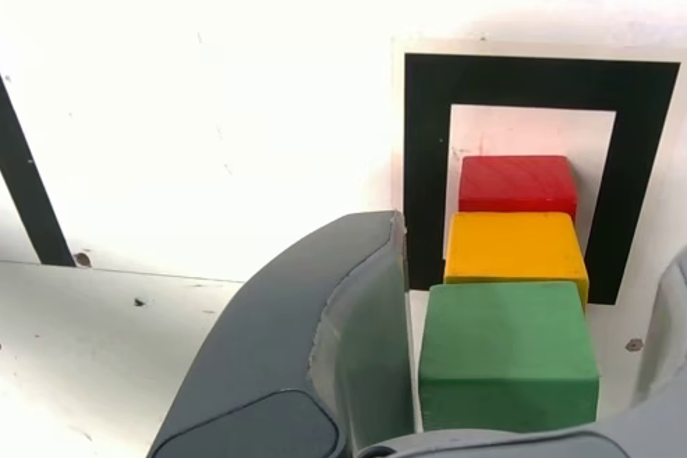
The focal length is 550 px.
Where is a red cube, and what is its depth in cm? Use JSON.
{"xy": [495, 183], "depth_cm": 19.5}
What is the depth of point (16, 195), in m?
0.259
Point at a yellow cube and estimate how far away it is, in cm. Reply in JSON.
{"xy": [492, 245], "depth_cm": 16.4}
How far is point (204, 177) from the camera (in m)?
0.240
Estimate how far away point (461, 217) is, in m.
0.183
